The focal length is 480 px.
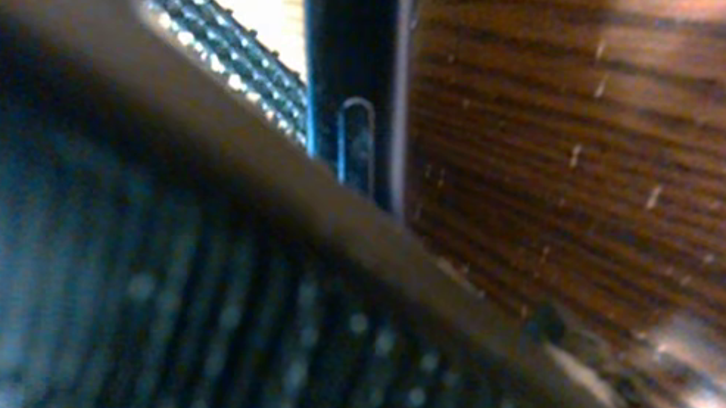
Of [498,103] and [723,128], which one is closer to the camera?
[723,128]

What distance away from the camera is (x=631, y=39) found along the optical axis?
0.066m

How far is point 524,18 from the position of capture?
0.080 metres

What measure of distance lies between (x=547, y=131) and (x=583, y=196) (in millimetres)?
12

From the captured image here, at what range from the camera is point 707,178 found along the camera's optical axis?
0.060 metres

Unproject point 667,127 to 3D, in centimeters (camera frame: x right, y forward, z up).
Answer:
(4.1, 6.3, 1.0)

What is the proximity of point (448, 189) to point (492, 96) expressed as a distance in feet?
0.072

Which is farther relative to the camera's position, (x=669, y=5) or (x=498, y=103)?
(x=498, y=103)

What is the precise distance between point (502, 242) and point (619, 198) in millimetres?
25

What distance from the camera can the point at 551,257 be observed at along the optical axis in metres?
0.082

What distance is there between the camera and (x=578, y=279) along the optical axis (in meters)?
0.078

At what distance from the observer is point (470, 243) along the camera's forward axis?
0.098m

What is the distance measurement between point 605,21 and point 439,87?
0.120 ft

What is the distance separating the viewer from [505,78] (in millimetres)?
85

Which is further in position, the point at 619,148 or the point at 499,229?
the point at 499,229

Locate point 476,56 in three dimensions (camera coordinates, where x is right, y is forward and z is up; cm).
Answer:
(2.1, 9.0, 2.8)

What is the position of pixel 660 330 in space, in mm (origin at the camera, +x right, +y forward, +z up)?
(43, 68, -18)

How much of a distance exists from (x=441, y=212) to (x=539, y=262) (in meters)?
0.026

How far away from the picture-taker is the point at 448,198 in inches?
4.00

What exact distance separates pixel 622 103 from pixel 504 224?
3.0 centimetres

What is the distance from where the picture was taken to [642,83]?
0.065 m
